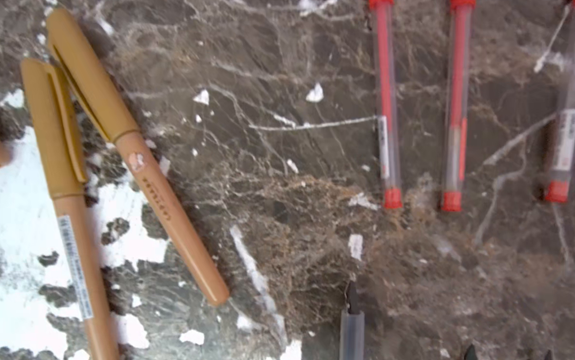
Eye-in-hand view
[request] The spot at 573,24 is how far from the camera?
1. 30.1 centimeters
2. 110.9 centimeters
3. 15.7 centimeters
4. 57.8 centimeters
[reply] 3
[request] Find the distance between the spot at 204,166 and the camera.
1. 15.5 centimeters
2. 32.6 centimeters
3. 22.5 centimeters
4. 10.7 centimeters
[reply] 1
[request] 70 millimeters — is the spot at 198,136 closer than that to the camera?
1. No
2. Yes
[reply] 1
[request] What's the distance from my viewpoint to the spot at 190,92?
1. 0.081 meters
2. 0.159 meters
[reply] 2
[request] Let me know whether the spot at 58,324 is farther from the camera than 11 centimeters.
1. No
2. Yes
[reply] 2
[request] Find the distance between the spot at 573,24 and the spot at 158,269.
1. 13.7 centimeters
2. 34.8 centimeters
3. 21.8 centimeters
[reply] 3
